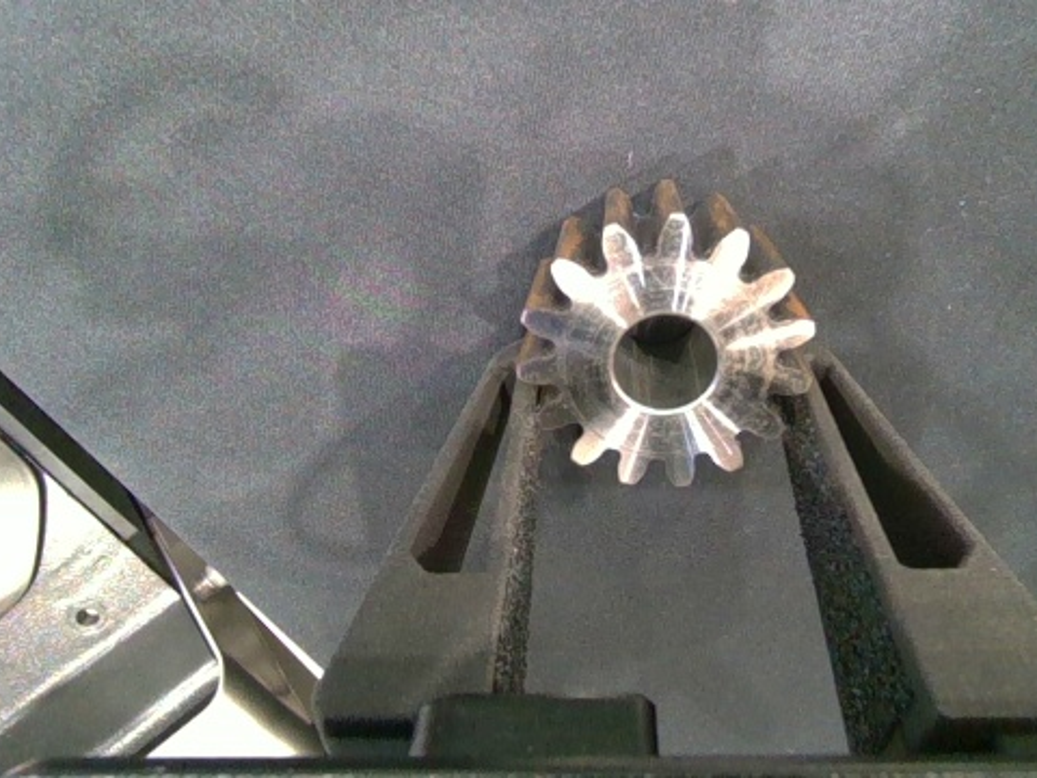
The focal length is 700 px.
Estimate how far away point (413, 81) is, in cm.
10.4
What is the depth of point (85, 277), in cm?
12.0
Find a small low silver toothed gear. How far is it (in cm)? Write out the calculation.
Position in the image: (664, 357)
Opposite edges: (554, 411), (777, 259)
Size in the image = √((777 − 554)² + (411 − 259)²) = 270 px
Physical size ≈ 4.0 cm
Depth = focal length × physical size ÷ size in the image = 700 × 4.0 ÷ 270 = 10.4 cm
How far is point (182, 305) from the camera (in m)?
0.122
